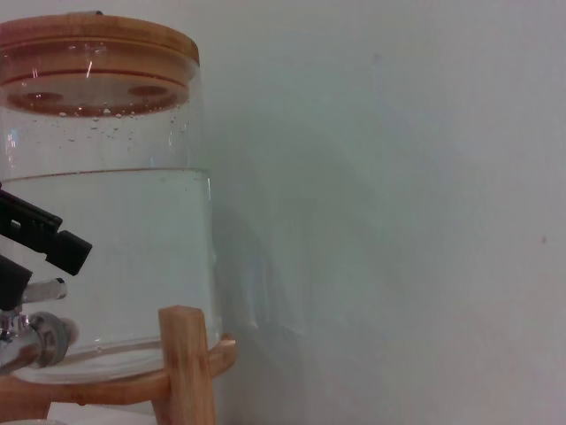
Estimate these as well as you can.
How far away does the jug @ column 105, row 248 sit from the point where this was shot in inches?

13.4

How do pixel column 373, row 260 and pixel column 82, row 271 compare, which is closer to the camera?

pixel column 82, row 271

How much more distant than pixel column 100, row 212 is pixel column 508, row 343 in inches?

2.1

Figure out whether the faucet @ column 39, row 336 or pixel column 449, row 272 is nearer the camera.

faucet @ column 39, row 336

